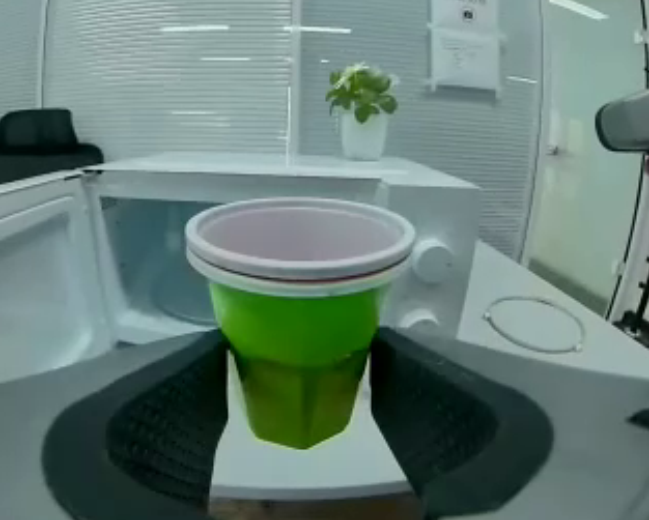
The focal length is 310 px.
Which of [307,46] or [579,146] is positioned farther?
[579,146]

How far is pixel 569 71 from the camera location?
3.934ft

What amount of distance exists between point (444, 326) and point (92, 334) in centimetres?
44.0

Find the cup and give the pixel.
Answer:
[297, 349]

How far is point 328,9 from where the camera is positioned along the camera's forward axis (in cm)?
95.5

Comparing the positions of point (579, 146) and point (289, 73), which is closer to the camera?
point (289, 73)

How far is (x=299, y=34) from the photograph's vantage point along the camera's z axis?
98.4 centimetres

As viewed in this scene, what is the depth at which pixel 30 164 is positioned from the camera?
35.38 inches

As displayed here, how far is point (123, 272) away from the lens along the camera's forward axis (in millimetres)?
395

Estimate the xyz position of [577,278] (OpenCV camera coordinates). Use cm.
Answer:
(155.9, 19.3, 173.0)

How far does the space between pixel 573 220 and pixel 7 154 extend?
2771mm

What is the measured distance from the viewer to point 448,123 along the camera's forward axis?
3.931ft

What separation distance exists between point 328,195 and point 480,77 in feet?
4.143

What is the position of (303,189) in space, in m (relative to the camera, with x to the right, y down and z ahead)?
(-0.021, -0.071, 0.312)

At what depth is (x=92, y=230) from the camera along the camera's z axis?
0.336 m

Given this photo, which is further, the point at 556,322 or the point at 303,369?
the point at 556,322

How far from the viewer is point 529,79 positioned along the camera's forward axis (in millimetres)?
1156

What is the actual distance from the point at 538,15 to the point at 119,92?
76.31 inches
